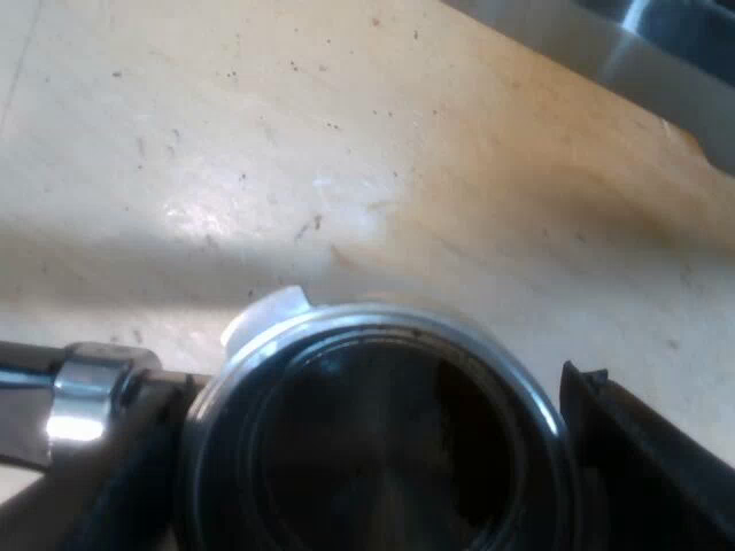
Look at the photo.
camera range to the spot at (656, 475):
0.083 meters
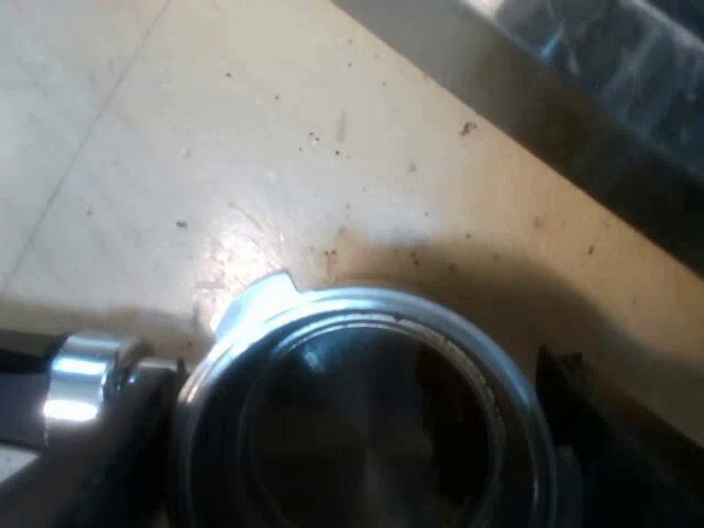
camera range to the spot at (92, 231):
0.147 meters
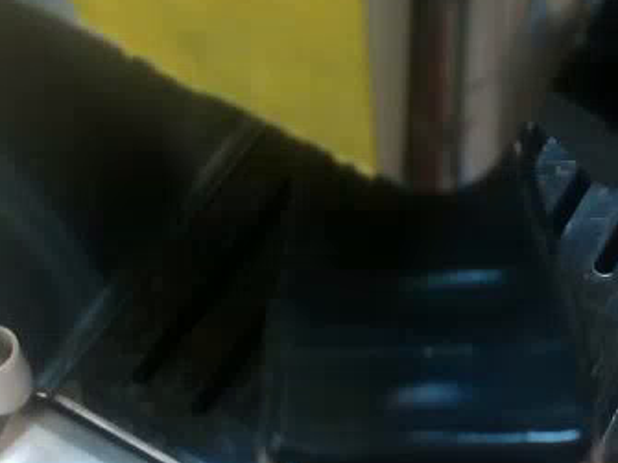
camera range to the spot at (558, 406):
0.081 meters
